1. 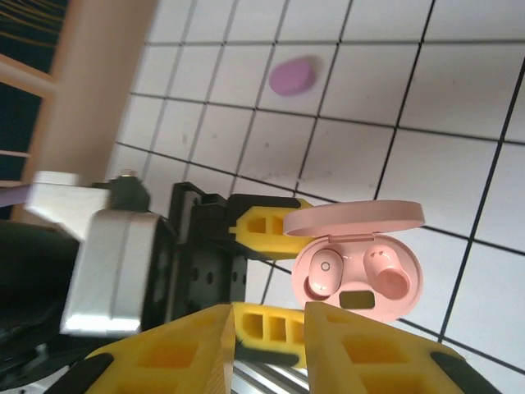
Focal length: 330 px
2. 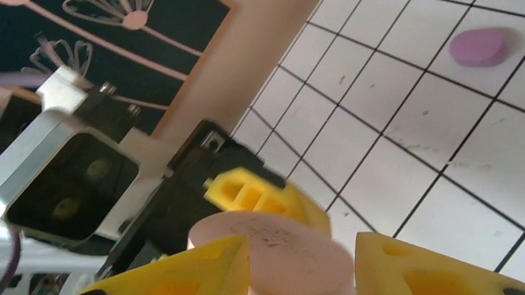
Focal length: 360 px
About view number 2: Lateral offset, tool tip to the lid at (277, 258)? 0.7 centimeters to the left
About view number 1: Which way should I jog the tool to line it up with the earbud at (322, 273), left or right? right
